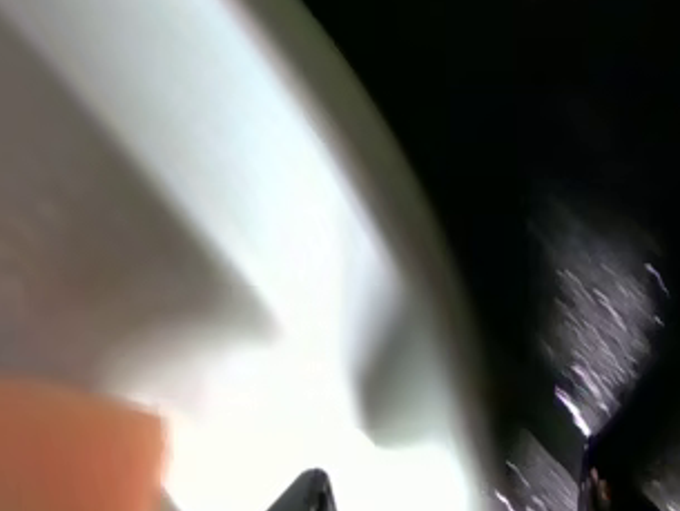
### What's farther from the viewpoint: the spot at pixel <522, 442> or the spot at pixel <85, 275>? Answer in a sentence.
That would be the spot at pixel <85, 275>.

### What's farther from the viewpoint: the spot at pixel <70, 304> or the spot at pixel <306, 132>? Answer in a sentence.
That would be the spot at pixel <70, 304>.

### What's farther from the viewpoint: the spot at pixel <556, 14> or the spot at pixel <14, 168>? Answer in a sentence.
That would be the spot at pixel <14, 168>.

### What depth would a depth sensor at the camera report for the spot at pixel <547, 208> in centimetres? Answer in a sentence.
I'd estimate 7.6 centimetres.

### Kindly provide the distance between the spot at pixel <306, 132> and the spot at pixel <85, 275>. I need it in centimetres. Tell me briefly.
Just about 5.1 centimetres.

